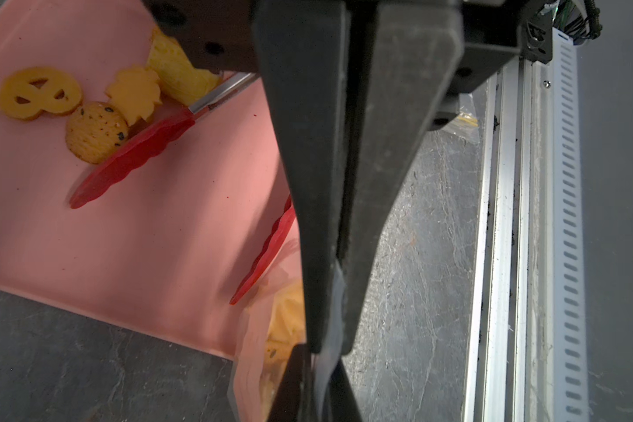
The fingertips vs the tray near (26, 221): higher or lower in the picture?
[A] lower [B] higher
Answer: A
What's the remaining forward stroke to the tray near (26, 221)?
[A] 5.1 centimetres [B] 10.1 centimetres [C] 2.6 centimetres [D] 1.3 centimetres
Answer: B
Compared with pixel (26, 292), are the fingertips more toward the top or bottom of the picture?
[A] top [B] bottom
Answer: B
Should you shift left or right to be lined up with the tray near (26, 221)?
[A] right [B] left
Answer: B
